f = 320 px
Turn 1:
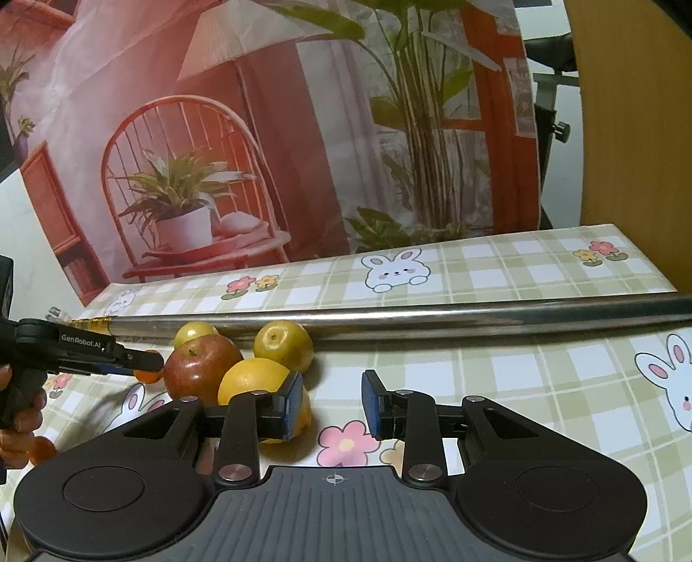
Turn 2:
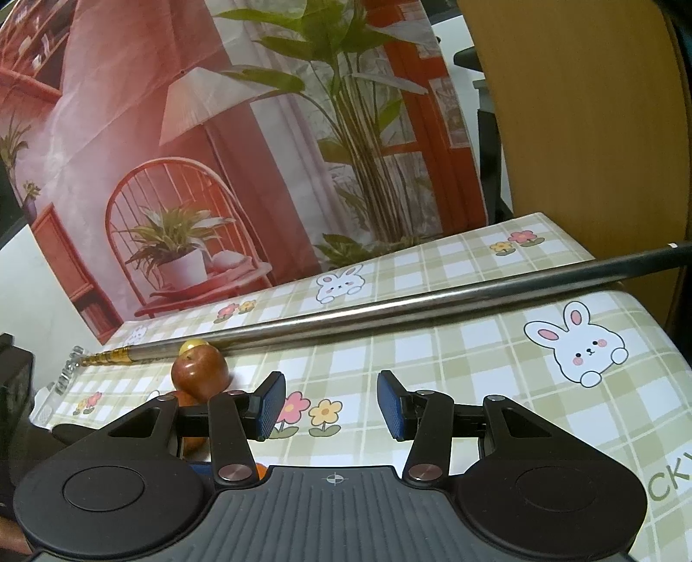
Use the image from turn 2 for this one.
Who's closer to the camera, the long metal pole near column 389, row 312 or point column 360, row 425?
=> It's point column 360, row 425.
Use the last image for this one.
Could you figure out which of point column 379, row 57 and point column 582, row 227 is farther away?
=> Point column 379, row 57 is further away.
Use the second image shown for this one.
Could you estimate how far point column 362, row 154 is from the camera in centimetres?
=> 58.4 centimetres or so.
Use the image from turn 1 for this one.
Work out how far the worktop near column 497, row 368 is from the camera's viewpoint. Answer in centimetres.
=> I'd say 21.0 centimetres.
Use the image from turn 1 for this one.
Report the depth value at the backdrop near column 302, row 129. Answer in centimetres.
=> Its depth is about 50.1 centimetres.
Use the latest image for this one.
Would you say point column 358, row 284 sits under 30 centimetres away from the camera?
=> nope
